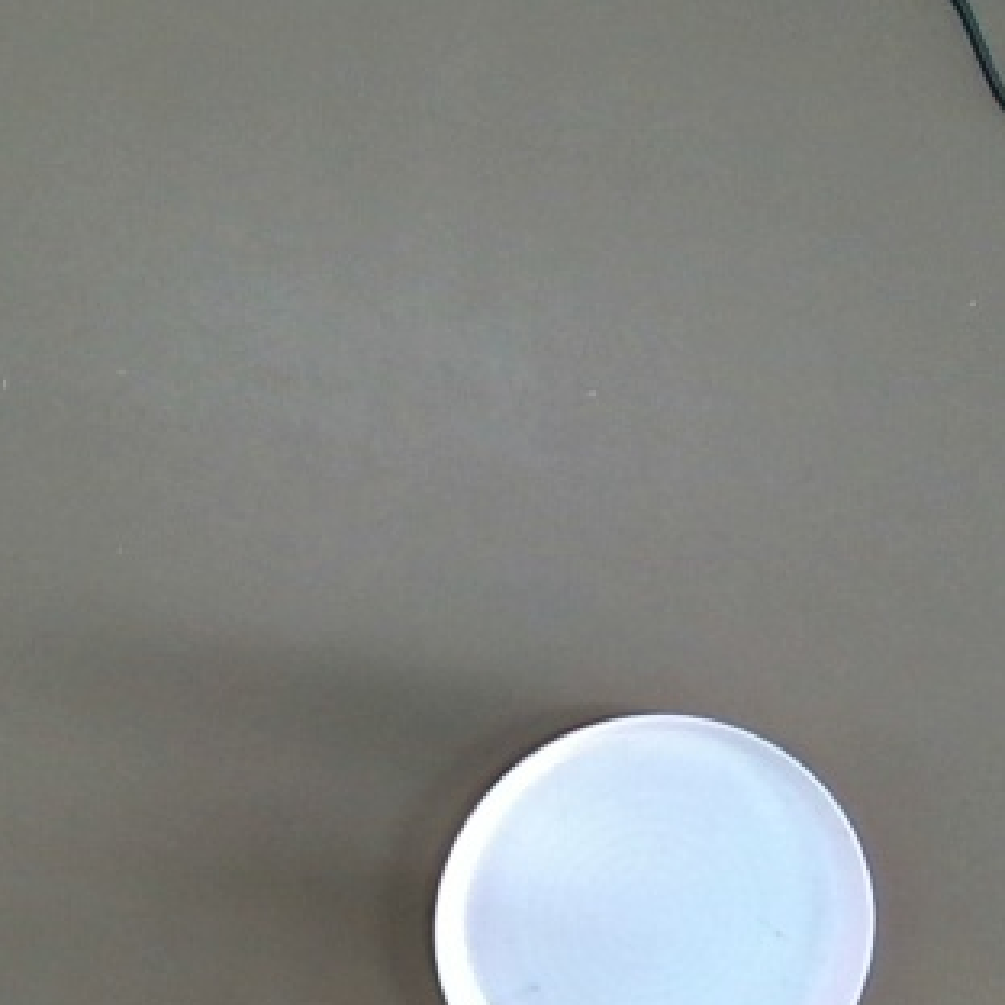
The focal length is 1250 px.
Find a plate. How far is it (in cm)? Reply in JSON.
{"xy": [658, 903], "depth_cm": 53.3}
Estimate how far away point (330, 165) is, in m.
0.500
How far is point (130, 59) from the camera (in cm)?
49.5
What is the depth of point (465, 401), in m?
0.513
